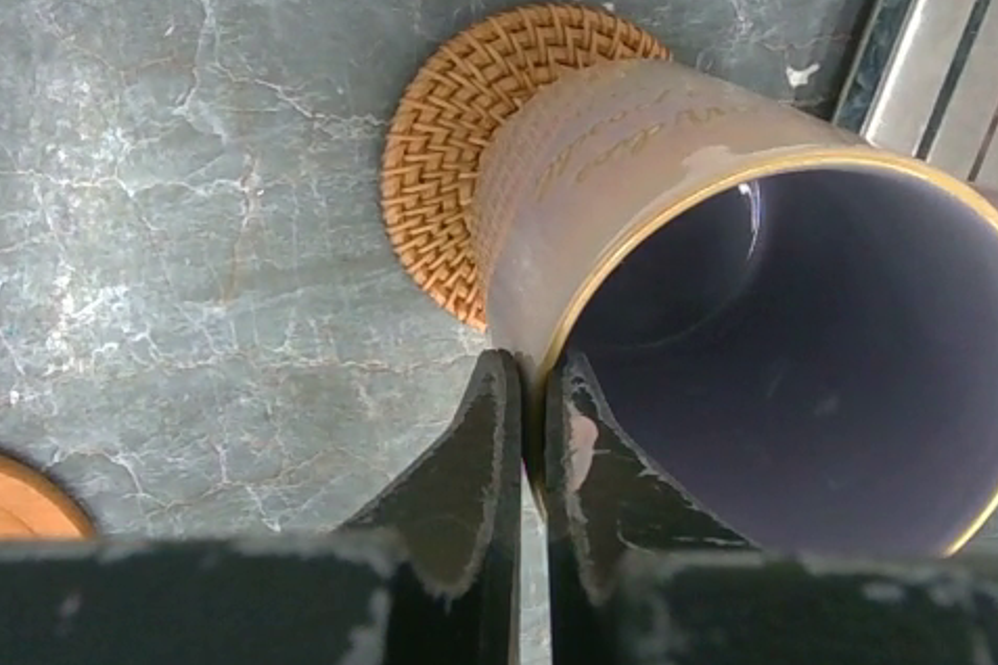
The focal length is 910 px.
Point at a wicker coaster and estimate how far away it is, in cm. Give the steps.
Pixel: (526, 47)
Edge pixels: (406, 264), (582, 7)
Size in pixels = √((582 − 406)² + (264 − 7)²) = 311 px
True size ≈ 8.6 cm
Distance = focal length × true size ÷ size in pixels = 910 × 8.6 ÷ 311 = 25.2 cm
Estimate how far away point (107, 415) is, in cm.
24.8
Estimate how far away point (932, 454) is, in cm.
16.1
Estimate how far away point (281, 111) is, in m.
0.238
